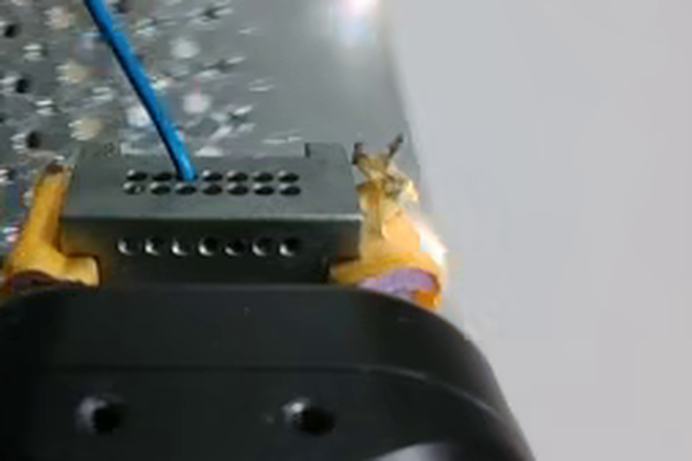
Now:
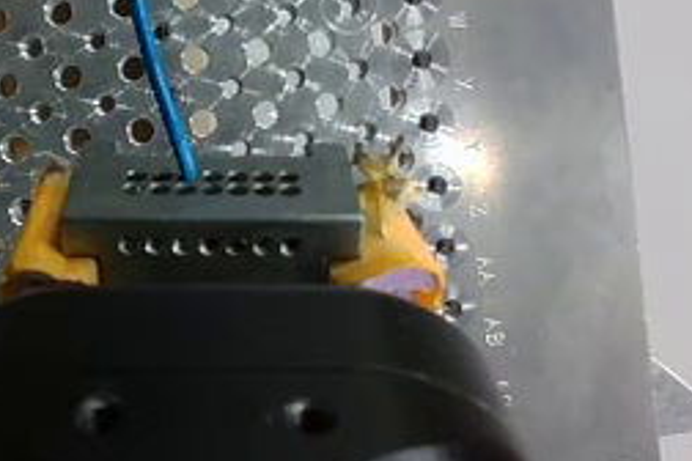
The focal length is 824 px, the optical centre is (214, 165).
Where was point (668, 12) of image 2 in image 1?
[480, 164]
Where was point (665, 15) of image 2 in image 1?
[478, 167]
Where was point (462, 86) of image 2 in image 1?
hidden
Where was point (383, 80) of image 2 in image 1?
hidden
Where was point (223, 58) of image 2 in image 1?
hidden
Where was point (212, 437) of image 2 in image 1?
on the gripper
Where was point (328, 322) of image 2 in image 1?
on the gripper
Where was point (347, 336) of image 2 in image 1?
on the gripper
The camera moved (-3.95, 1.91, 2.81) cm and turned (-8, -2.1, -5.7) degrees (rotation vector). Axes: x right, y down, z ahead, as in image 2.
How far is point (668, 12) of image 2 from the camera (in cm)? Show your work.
Same point in image 1: (480, 164)
Lens distortion: small
With the camera's turn undone = (480, 164) rotated by (8, 2.1, 5.7) degrees = (521, 76)
Disparity in x = 521 − 668 = -147 px
Pixels from centre = 521 − 214 = 307 px
Depth = (focal length × move right − pixels from centre × move ahead) / disparity = (824 × (-3.95) − 307 × 2.81) / (-147) = (-3254.8 − 862.67) / (-147) = -4117.47 / (-147) = 28.0 cm
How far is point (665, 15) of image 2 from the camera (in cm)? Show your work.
Same point in image 1: (478, 167)
Lens distortion: small
With the camera's turn undone = (478, 167) rotated by (8, 2.1, 5.7) degrees = (518, 79)
Disparity in x = 518 − 665 = -147 px
Pixels from centre = 518 − 214 = 304 px
Depth = (focal length × move right − pixels from centre × move ahead) / disparity = (824 × (-3.95) − 304 × 2.81) / (-147) = (-3254.8 − 854.24) / (-147) = -4109.04 / (-147) = 28.0 cm
